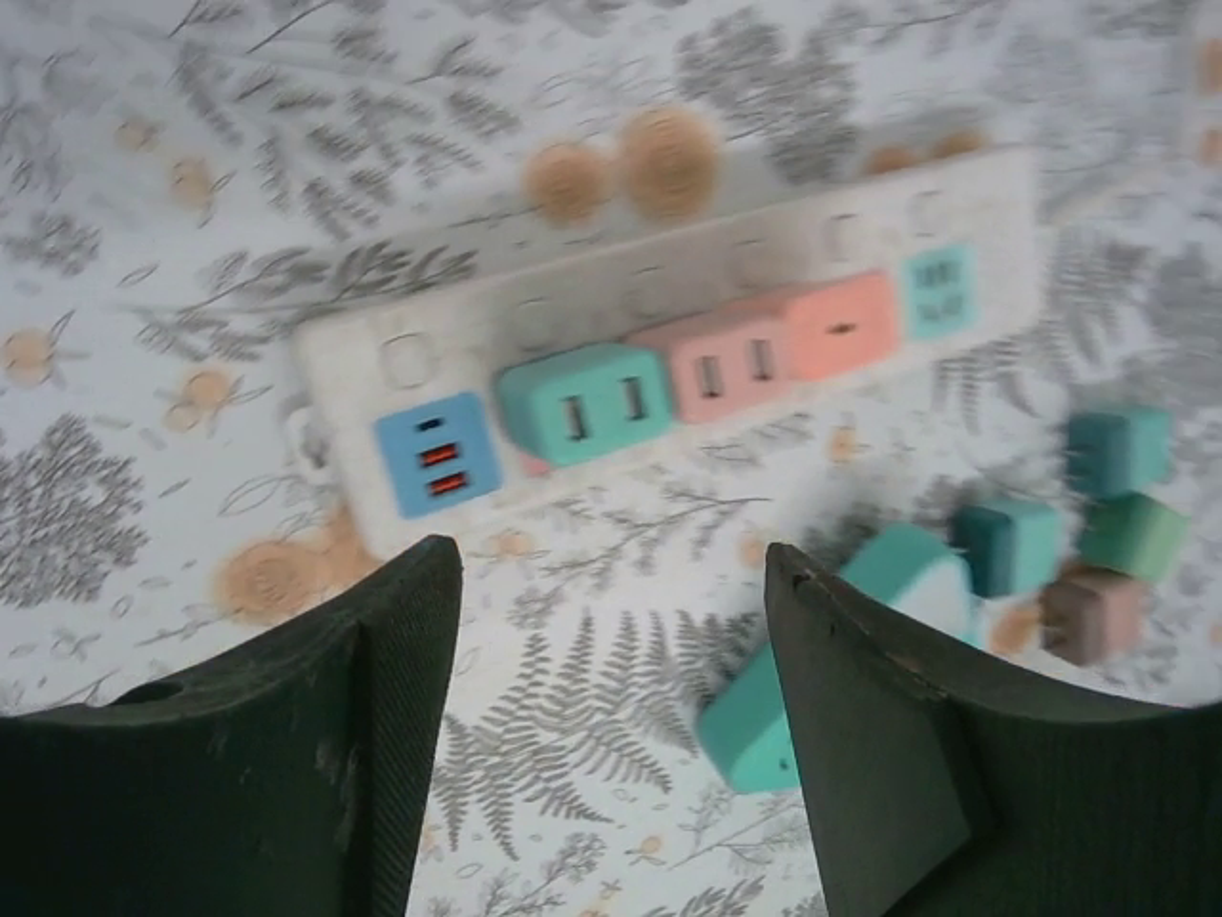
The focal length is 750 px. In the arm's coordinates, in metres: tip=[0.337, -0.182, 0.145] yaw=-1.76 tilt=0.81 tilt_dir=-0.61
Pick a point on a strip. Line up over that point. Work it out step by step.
Strip: pixel (573, 306)
Where the gripper would land: (487, 475)
Gap right in the image ≈ 0.029 m
Gap up in the image ≈ 0.054 m
Image right, in the arm's axes = (cos(yaw), sin(yaw)) = (cos(-1.76), sin(-1.76)) = (-0.188, -0.982)
Image up, in the arm's axes = (-sin(yaw), cos(yaw)) = (0.982, -0.188)
Move = gap right × image right + gap up × image up = 0.029 × (-0.188, -0.982) + 0.054 × (0.982, -0.188) = (0.048, -0.039) m
Goal = tip + move = (0.337, -0.182) + (0.048, -0.039) = (0.385, -0.221) m
Distance to move = √(0.048² + (-0.039)²) = 0.062 m
Lined up to begin with (within 0.02 m)? 0.062 ≥ 0.02, so no
